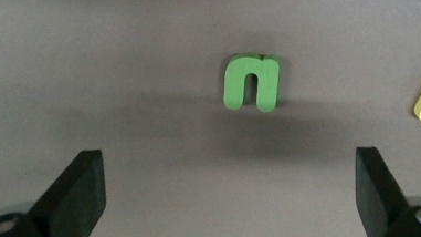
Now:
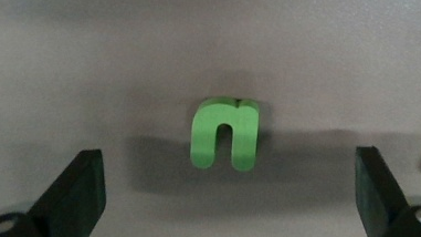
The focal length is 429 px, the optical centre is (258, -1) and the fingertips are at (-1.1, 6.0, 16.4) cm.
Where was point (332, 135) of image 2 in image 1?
[338, 85]
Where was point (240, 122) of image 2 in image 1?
[264, 72]
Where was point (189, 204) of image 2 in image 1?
[217, 143]
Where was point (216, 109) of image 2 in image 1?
[244, 61]
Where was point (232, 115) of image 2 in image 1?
[258, 67]
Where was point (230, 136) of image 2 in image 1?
[255, 83]
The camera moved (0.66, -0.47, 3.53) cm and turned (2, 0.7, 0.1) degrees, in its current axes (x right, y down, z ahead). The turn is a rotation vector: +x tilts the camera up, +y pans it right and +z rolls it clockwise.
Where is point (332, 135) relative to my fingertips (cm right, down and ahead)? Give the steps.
Same point in image 1: (338, 85)
Lens distortion: small
With the camera's turn undone = (338, 85) rotated by (-2, -0.7, -0.1) degrees = (333, 100)
Parallax in y = 100 − 135 = -35 px
Pixels from centre = 100 − (-1) = 101 px
Depth = (focal length × move down − pixels from centre × move ahead) ÷ parallax = (429 × (-0.47) − 101 × 3.53) ÷ (-35) = (-201.63 − 356.53) ÷ (-35) = -558.16 ÷ (-35) = 15.9 cm
Right of the camera = (x − centre x) × depth ÷ focal length = (332 − 258) × 15.9 ÷ 429 = 2.7 cm
Down from the camera = (y − centre y) × depth ÷ focal length = (135 − (-1)) × 15.9 ÷ 429 = 5.0 cm
From the fingertips = (right, down, depth) − fingertips = (2.7, 5.0, 15.9) − (-1.1, 6.0, 16.4) = (3.8, -1.0, -0.5) cm
If I closed now, would that point be between the fingertips? maybe
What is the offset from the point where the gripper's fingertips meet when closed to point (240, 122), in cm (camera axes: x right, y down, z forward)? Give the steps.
Same point in image 1: (264, 72)
Lens distortion: small
With the camera's turn undone = (264, 72) rotated by (-2, -0.7, -0.1) degrees = (259, 87)
Parallax in y = 87 − 122 = -35 px
Pixels from centre = 87 − (-1) = 88 px
Depth = (focal length × move down − pixels from centre × move ahead) ÷ parallax = (429 × (-0.47) − 88 × 3.53) ÷ (-35) = (-201.63 − 310.64) ÷ (-35) = -512.27 ÷ (-35) = 14.6 cm
Right of the camera = (x − centre x) × depth ÷ focal length = (240 − 258) × 14.6 ÷ 429 = -0.6 cm
Down from the camera = (y − centre y) × depth ÷ focal length = (122 − (-1)) × 14.6 ÷ 429 = 4.2 cm
From the fingertips = (right, down, depth) − fingertips = (-0.6, 4.2, 14.6) − (-1.1, 6.0, 16.4) = (0.5, -1.8, -1.8) cm
If I closed now, would that point be between the fingertips? no
